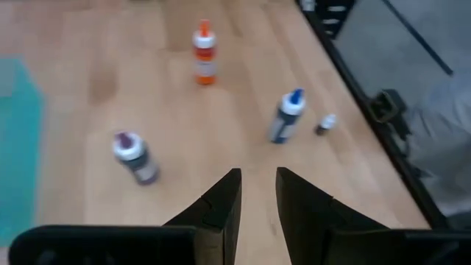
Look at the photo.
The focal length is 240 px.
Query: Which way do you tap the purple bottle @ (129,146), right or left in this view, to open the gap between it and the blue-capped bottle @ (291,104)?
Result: left
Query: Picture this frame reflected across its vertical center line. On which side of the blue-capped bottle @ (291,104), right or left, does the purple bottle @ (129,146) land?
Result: right
